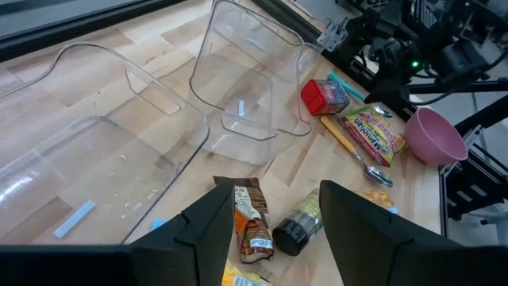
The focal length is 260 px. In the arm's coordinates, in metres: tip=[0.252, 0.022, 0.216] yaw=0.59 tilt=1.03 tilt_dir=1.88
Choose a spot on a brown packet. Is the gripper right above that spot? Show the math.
Brown packet: pixel (250, 226)
Going straight down, the gripper lands at: (179, 273)
Gap right in the picture ~ 0.072 m
Gap up in the picture ~ 0.053 m
Picture right, in the arm's axes = (cos(yaw), sin(yaw)) = (cos(0.59), sin(0.59)) = (0.831, 0.556)
Picture up, in the arm's axes = (-sin(yaw), cos(yaw)) = (-0.556, 0.831)
Move = gap right * picture right + gap up * picture up = 0.072 * (0.831, 0.556) + 0.053 * (-0.556, 0.831) = (0.030, 0.084) m
New position = tip + move = (0.252, 0.022) + (0.030, 0.084) = (0.282, 0.106) m
Distance to move = sqrt(0.030**2 + 0.084**2) = 0.089 m
Lined up (within 0.02 m)? 0.089 >= 0.02, so no
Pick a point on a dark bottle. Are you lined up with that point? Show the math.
Dark bottle: pixel (298, 229)
Going straight down, the gripper lands at: (179, 273)
Gap right in the picture ~ 0.133 m
Gap up in the picture ~ 0.054 m
Picture right, in the arm's axes = (cos(yaw), sin(yaw)) = (cos(0.59), sin(0.59)) = (0.831, 0.556)
Picture up, in the arm's axes = (-sin(yaw), cos(yaw)) = (-0.556, 0.831)
Move = gap right * picture right + gap up * picture up = 0.133 * (0.831, 0.556) + 0.054 * (-0.556, 0.831) = (0.080, 0.119) m
New position = tip + move = (0.252, 0.022) + (0.080, 0.119) = (0.332, 0.141) m
Distance to move = sqrt(0.080**2 + 0.119**2) = 0.143 m
Lined up (within 0.02 m)? 0.143 >= 0.02, so no
